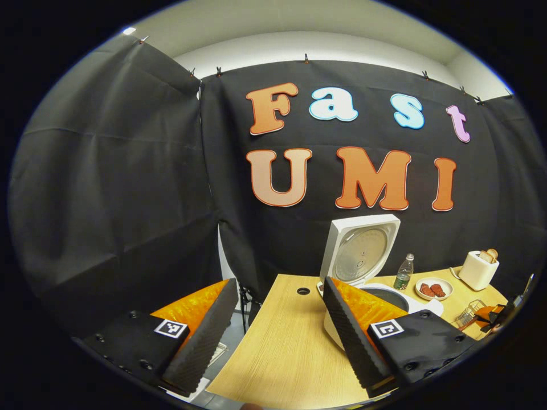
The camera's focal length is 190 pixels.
the open rice cooker seen at (360, 250) camera range: 43.1 cm
the surface at (283, 246) camera range: 96.6 cm
the surface at (173, 113) camera range: 67.8 cm
the surface at (179, 120) camera range: 72.7 cm
the surface at (338, 193) camera range: 79.2 cm
